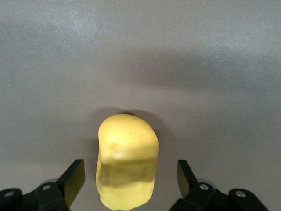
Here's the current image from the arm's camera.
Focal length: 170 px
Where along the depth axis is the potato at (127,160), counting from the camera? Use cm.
13.5 cm

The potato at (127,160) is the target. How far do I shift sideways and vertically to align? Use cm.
0.1 cm to the left, then 2.2 cm up

